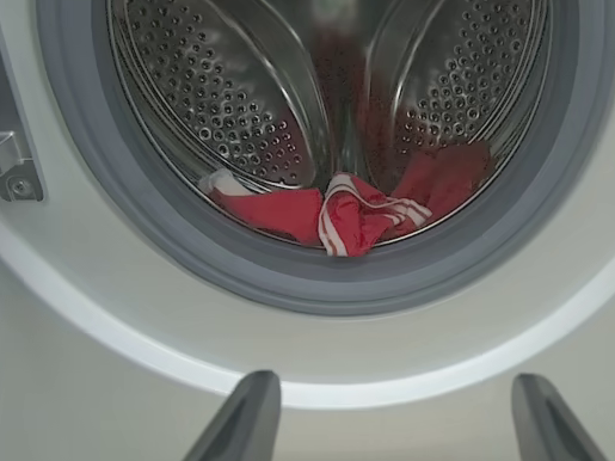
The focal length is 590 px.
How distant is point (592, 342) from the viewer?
0.40 meters

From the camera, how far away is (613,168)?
36.1cm

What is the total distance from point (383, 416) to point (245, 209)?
0.617 feet

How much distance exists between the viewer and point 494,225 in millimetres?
379

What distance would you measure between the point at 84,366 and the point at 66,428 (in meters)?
0.06

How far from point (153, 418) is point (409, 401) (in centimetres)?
18.8

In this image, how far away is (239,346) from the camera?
428 mm

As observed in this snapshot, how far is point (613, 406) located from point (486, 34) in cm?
41.8

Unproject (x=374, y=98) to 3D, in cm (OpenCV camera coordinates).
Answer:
(7.7, -14.6, 68.8)

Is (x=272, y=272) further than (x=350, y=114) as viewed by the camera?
No

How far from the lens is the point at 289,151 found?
0.74 meters

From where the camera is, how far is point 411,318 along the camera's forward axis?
0.41 meters

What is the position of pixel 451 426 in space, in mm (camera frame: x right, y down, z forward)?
(113, 155, 436)

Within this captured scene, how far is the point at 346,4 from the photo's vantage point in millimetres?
646

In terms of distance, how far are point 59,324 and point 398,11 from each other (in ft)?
1.50

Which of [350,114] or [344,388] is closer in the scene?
[344,388]

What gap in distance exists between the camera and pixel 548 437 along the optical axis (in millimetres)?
72

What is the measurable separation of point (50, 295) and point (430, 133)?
463 millimetres

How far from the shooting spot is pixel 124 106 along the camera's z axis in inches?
14.87

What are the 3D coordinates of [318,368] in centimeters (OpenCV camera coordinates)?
(0.7, 10.4, 43.3)
